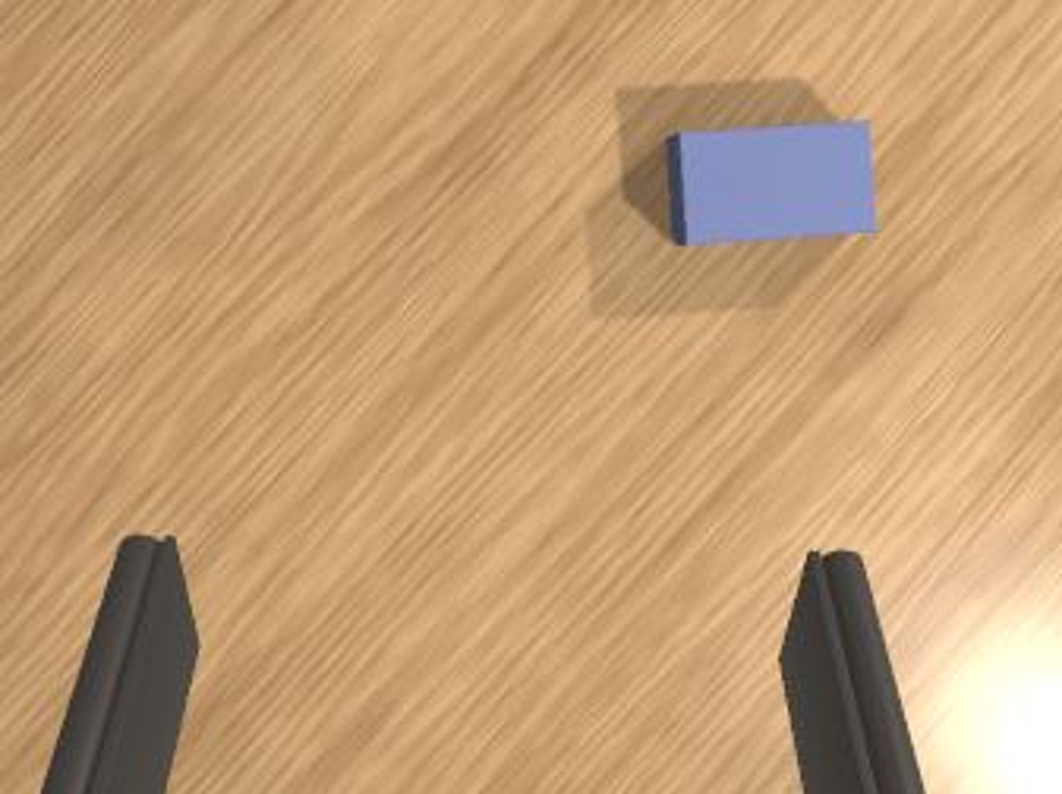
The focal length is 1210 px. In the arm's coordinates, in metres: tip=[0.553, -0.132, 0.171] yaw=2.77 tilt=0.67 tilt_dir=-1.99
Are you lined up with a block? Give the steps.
Block: pixel (770, 184)
Going straight down, the gripper lands at: (470, 382)
Offset right in the picture ≈ 0.072 m
Offset up in the picture ≈ 0.052 m
Picture right, in the arm's axes = (cos(yaw), sin(yaw)) = (cos(2.77), sin(2.77)) = (-0.932, 0.363)
Picture up, in the arm's axes = (-sin(yaw), cos(yaw)) = (-0.363, -0.932)
Move = offset right × picture right + offset up × picture up = 0.072 × (-0.932, 0.363) + 0.052 × (-0.363, -0.932) = (-0.086, -0.022) m
Target = tip + move = (0.553, -0.132) + (-0.086, -0.022) = (0.467, -0.154) m
Length of the move = √((-0.086)² + (-0.022)²) = 0.089 m
Lined up (within 0.02 m)? 0.089 ≥ 0.02, so no
